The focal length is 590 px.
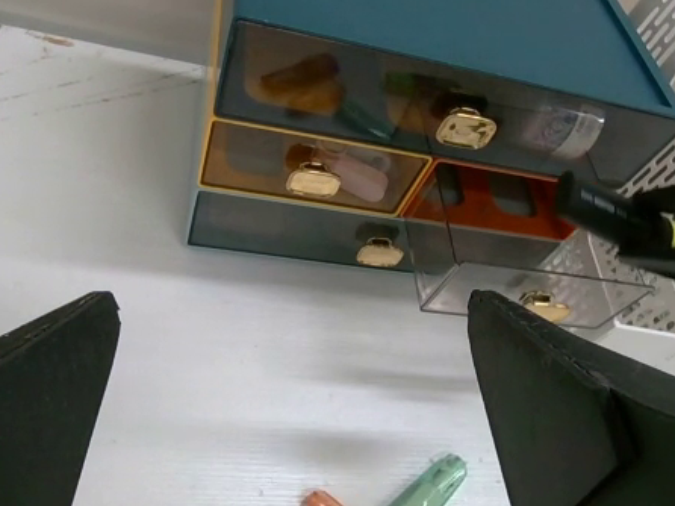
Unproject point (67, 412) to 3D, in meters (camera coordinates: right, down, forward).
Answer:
(-0.056, 0.033, 0.120)

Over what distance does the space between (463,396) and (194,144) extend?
340mm

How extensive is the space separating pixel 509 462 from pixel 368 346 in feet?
1.260

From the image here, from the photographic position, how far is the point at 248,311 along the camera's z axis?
0.488m

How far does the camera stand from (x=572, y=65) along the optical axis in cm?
41.5

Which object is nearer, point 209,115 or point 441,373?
point 209,115

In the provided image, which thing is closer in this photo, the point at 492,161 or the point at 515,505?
the point at 515,505

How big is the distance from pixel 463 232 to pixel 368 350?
12.9 cm

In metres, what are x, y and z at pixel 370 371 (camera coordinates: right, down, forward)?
(0.026, 0.098, 0.493)

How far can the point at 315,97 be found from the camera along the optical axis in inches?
14.88

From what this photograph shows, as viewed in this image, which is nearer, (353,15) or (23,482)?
(23,482)

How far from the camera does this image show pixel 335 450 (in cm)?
44.5

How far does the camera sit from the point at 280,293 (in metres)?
0.508

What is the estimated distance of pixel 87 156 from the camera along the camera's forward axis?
52.2 centimetres

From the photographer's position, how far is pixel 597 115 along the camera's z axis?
0.413 m

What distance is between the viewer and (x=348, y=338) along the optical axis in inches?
19.87

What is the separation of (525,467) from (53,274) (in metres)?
0.422

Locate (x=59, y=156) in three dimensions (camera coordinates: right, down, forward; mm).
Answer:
(-247, -85, 512)

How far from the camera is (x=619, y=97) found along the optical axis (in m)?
0.410

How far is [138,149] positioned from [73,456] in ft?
1.522

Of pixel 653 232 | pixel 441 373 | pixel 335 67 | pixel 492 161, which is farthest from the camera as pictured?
pixel 441 373

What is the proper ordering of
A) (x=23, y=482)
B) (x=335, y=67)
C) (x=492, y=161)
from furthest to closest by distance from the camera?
(x=492, y=161), (x=335, y=67), (x=23, y=482)

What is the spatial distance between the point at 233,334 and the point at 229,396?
5.2 centimetres
